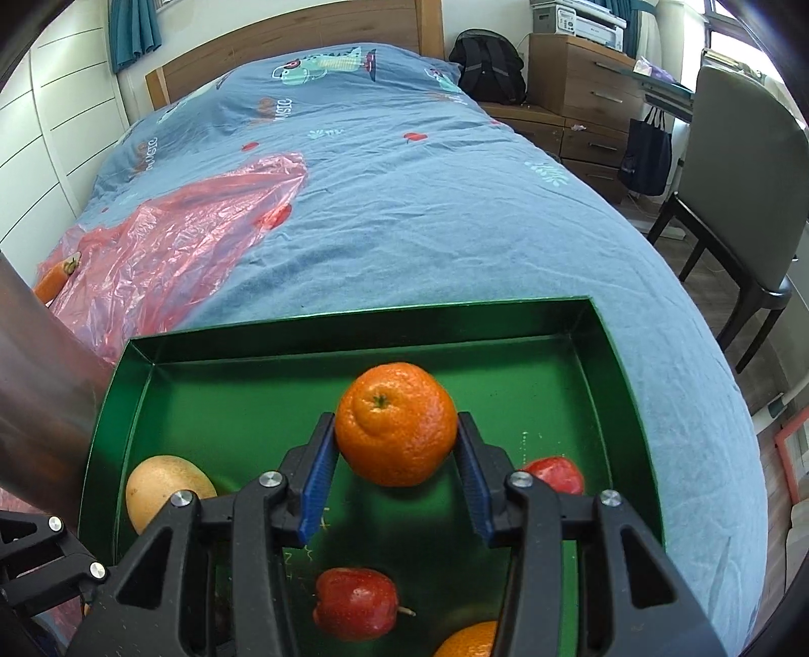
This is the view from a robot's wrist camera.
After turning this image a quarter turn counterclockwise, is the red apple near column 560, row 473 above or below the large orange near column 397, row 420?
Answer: above
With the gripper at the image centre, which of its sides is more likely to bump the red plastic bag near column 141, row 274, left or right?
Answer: left
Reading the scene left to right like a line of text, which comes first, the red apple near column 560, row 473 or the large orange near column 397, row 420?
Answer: the large orange
